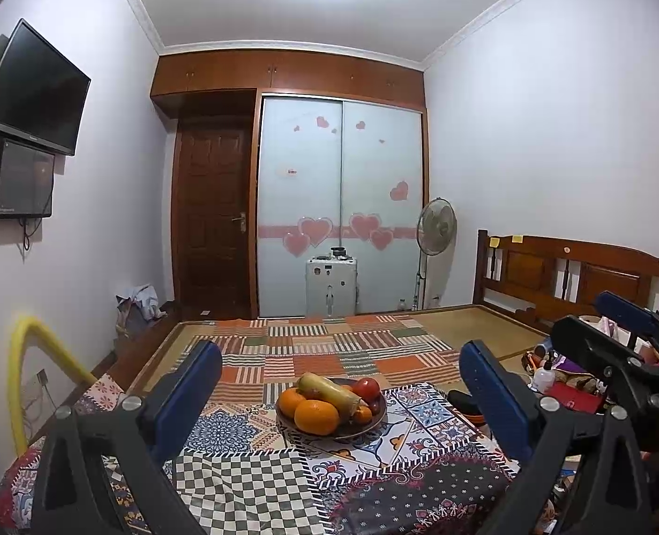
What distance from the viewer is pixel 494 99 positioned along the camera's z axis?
4.809 ft

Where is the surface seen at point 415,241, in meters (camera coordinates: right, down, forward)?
(0.781, -0.233, 2.528)

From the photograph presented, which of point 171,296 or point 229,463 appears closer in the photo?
point 229,463

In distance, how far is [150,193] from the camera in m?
2.253

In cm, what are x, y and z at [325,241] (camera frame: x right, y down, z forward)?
(-3.5, -21.4, 239.1)

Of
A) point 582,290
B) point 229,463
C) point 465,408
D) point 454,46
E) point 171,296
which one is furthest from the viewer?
point 171,296

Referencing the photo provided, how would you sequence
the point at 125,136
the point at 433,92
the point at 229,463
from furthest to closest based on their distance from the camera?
the point at 433,92, the point at 125,136, the point at 229,463

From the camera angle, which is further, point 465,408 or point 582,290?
point 582,290

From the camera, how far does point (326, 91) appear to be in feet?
7.113

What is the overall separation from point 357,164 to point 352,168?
52 mm

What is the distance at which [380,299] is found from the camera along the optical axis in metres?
2.531

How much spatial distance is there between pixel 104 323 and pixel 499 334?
7.670ft

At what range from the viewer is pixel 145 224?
2198mm

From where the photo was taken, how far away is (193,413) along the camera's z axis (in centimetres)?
8.6

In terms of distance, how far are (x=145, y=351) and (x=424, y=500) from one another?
1073mm

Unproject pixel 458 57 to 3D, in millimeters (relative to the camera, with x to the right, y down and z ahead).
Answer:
(1050, -1743, 1734)

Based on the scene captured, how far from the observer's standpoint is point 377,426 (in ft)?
1.435

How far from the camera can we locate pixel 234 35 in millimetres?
1788

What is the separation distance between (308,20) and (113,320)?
268.9cm

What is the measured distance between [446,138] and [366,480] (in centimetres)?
246.1

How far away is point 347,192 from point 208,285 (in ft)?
5.546

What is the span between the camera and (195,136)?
8.434ft
